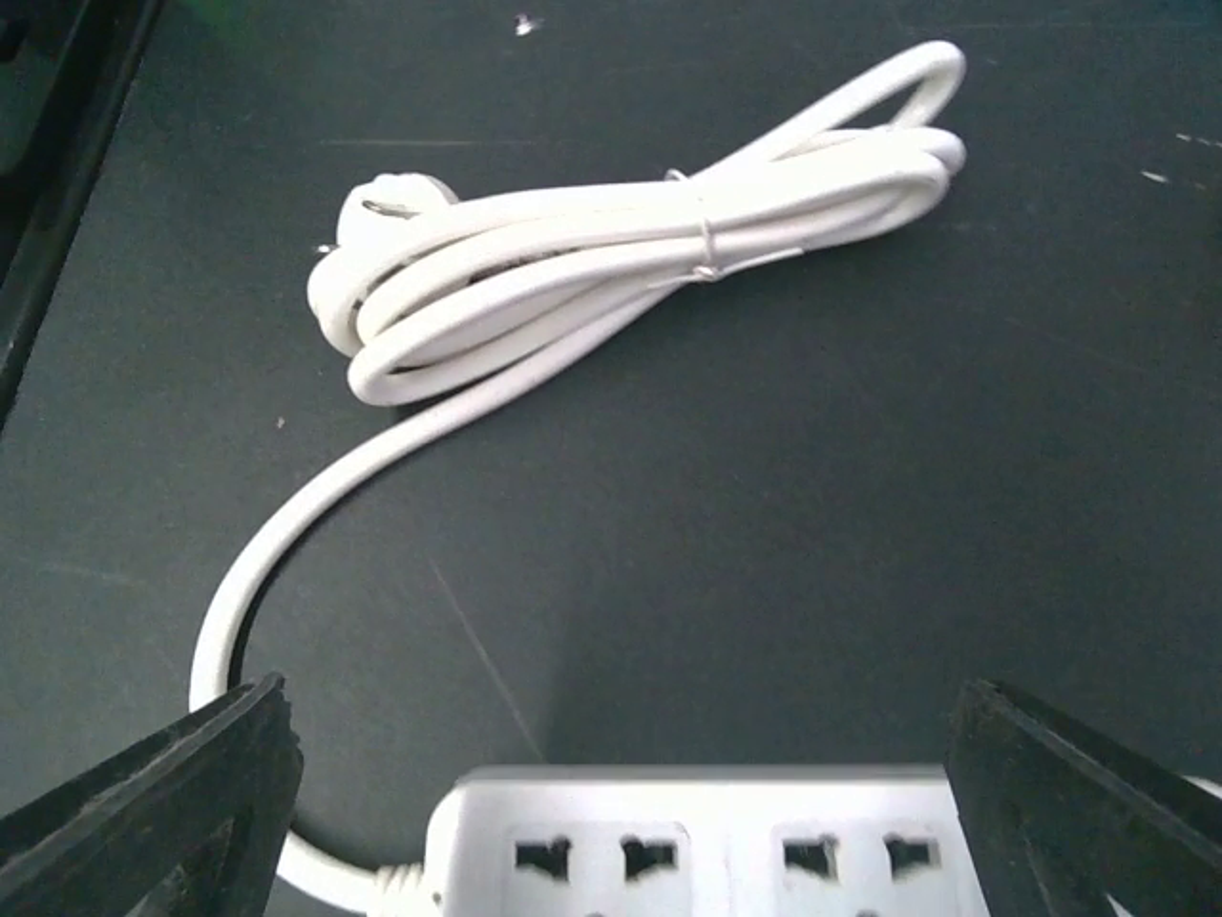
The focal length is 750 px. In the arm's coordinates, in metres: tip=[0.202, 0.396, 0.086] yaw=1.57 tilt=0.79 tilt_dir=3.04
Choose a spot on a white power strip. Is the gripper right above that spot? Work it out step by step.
White power strip: at (527, 841)
Where the gripper would land: (587, 719)
Gap right in the image ≈ -0.013 m
Gap up in the image ≈ -0.021 m
Image right, in the arm's axes = (cos(yaw), sin(yaw)) = (cos(1.57), sin(1.57)) = (0.001, 1.000)
Image up, in the arm's axes = (-sin(yaw), cos(yaw)) = (-1.000, 0.001)
Move = gap right × image right + gap up × image up = -0.013 × (0.001, 1.000) + (-0.021) × (-1.000, 0.001) = (0.021, -0.013) m
Target = tip + move = (0.202, 0.396) + (0.021, -0.013) = (0.223, 0.383) m
Distance to move = √(0.021² + (-0.013)²) = 0.025 m
Lined up (within 0.02 m)? 0.025 ≥ 0.02, so no
